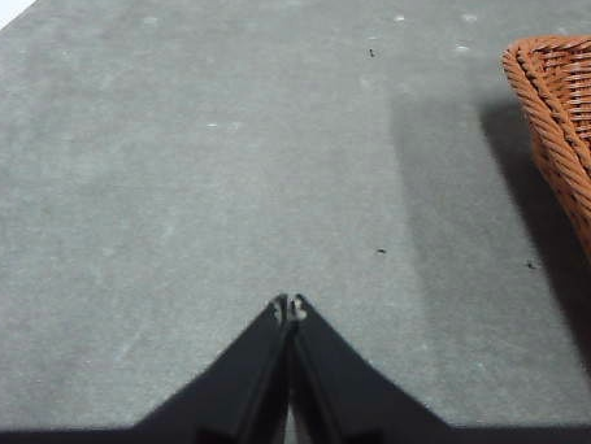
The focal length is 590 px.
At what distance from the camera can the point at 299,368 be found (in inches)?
4.19

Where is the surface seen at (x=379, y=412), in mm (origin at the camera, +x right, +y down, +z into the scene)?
(12, 26, 83)

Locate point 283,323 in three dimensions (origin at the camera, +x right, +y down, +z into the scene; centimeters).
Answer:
(-0.2, 2.0, 11.5)

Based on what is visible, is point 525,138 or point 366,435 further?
point 525,138

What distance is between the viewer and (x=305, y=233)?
1.038ft

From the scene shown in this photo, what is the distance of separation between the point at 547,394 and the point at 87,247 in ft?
0.739

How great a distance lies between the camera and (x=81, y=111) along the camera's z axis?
16.33 inches

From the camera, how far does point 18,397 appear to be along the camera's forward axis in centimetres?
23.9

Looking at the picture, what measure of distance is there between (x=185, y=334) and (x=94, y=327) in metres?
0.041

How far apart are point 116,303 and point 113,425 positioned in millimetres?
64

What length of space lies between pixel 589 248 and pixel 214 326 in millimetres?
177

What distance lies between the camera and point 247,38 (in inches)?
20.29

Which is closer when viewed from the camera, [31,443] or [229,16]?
[31,443]

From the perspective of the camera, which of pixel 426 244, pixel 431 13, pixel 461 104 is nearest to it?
pixel 426 244

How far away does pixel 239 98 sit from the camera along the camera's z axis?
43.0 centimetres

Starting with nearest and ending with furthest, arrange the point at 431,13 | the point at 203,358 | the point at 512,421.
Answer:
the point at 512,421 < the point at 203,358 < the point at 431,13

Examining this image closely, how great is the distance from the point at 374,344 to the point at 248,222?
102 millimetres

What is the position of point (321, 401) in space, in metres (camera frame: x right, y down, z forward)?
(0.004, 0.026, 0.088)

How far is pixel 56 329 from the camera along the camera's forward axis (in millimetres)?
265

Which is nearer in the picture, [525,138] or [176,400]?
[176,400]

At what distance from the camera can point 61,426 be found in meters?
0.229

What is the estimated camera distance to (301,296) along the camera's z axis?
281 mm

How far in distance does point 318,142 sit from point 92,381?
8.18 inches
